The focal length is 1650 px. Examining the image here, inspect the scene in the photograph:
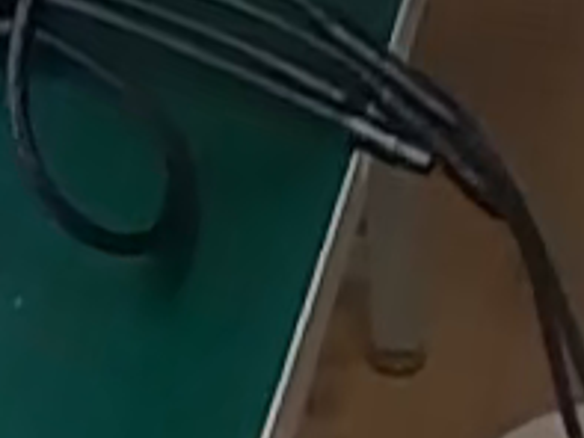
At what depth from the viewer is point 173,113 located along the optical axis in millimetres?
466

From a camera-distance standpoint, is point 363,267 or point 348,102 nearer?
point 348,102

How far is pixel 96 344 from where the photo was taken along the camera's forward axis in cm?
42.0

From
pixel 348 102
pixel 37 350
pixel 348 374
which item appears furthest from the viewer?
pixel 348 374

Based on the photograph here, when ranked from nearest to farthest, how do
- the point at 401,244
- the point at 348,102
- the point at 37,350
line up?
the point at 37,350 → the point at 348,102 → the point at 401,244

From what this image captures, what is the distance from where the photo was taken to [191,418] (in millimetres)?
406

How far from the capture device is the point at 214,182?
1.459ft

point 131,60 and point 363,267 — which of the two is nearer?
point 131,60

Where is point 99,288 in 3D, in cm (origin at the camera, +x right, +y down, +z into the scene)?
(-5.0, 1.8, 42.8)

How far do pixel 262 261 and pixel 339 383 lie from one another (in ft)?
2.839

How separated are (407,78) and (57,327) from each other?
0.125 meters

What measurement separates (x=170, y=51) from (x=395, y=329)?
0.787 metres

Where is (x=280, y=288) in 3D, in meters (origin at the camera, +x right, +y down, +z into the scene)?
(-0.003, 0.018, 0.430)

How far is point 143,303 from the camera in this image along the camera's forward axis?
42.7cm

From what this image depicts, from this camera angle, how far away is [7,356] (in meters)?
0.416

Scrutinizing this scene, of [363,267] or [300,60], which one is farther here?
[363,267]

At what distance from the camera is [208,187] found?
0.445 m

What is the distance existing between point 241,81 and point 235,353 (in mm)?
86

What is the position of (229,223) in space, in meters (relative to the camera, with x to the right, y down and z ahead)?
(-0.016, 0.001, 0.434)

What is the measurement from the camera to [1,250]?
0.441 metres

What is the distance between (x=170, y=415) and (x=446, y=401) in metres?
0.927

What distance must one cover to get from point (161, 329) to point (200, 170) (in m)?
0.050

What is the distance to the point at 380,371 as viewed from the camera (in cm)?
127.9
